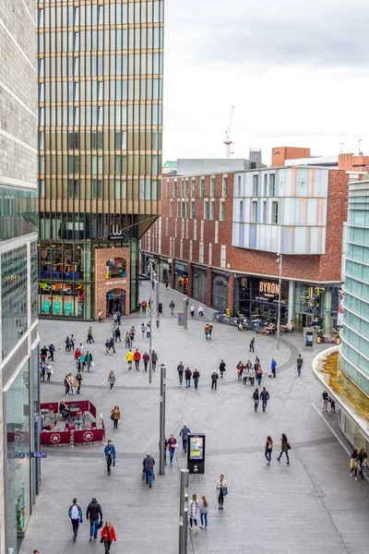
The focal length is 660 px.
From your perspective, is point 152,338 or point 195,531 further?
point 152,338

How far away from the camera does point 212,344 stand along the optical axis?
4994cm

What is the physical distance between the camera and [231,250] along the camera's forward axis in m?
61.8

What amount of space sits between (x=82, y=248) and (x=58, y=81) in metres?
14.9

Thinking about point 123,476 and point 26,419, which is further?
point 123,476

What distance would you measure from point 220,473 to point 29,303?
33.8 ft

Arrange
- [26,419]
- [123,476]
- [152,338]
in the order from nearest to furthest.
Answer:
[26,419] < [123,476] < [152,338]

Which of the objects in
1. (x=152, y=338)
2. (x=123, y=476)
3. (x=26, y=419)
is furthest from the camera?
(x=152, y=338)

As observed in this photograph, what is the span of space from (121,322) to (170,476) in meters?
34.7

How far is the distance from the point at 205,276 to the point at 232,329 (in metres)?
14.5

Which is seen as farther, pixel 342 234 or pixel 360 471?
pixel 342 234

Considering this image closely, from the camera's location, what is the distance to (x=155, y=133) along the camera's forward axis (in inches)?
2285

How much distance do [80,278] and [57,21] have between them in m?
22.6

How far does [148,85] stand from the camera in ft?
188

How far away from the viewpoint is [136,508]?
72.7 feet

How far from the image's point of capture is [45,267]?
59969 millimetres

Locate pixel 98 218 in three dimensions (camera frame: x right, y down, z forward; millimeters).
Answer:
(-7747, -5261, 59500)

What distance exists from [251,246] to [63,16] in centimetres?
2604

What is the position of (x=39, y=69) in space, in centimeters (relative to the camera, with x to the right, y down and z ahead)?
(-1299, -1851, 5922)

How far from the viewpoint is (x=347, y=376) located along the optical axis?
26.8 m

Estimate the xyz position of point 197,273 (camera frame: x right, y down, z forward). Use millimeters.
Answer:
(1482, -358, 73375)

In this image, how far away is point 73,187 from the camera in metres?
59.1

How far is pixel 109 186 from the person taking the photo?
5869cm
